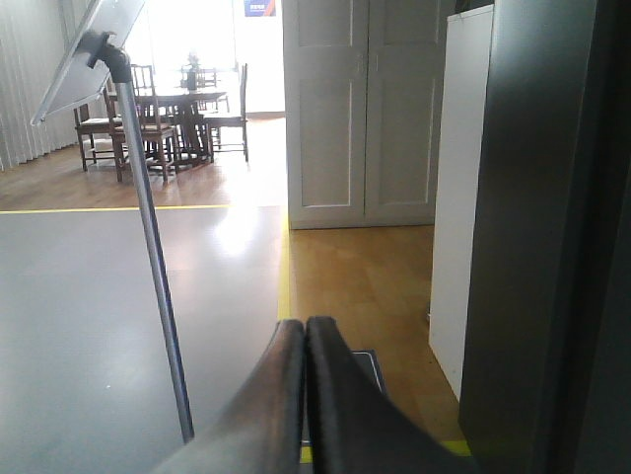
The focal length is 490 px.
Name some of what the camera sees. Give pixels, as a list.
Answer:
- blue sign [261, 9]

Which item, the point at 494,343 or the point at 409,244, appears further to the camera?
the point at 409,244

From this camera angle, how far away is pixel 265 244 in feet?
8.765

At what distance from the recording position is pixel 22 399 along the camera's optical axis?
1.543m

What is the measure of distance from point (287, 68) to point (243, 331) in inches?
55.22

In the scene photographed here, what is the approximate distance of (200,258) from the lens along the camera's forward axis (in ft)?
8.318

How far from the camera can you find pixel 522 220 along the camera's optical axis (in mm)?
889

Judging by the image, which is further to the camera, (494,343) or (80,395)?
(80,395)

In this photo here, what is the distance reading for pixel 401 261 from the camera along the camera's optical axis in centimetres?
240.4

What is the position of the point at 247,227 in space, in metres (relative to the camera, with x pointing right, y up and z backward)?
(-0.326, -0.077, -2.941)

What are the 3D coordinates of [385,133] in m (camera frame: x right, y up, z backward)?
(0.463, 0.447, -2.688)

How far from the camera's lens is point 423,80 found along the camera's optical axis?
2.582 meters

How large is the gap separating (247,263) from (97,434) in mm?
1170

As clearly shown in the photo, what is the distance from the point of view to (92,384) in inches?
62.55

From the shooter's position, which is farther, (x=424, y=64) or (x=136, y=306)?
(x=424, y=64)

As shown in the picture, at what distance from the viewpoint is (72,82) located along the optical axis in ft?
2.082

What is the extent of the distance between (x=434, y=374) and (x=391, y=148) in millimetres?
1438

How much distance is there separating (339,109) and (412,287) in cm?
105.4
